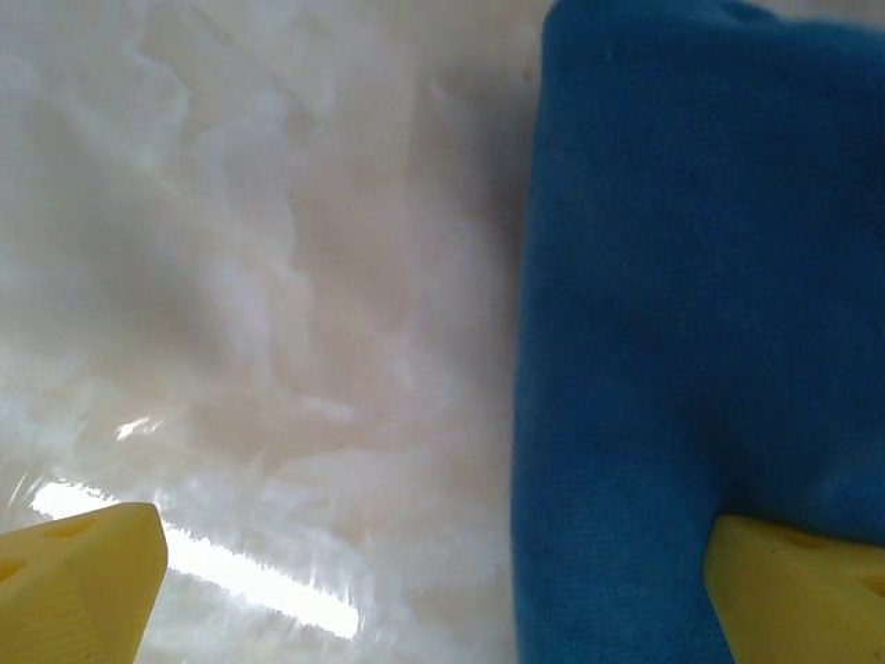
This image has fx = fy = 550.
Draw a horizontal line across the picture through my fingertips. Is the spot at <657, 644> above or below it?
below

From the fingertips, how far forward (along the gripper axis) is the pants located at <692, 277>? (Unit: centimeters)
about 1.7 centimeters

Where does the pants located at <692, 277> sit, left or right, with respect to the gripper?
right

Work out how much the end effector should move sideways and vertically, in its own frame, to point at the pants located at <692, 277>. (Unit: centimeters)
right by 4.2 centimeters, up by 4.1 centimeters

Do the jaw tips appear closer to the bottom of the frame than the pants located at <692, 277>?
yes

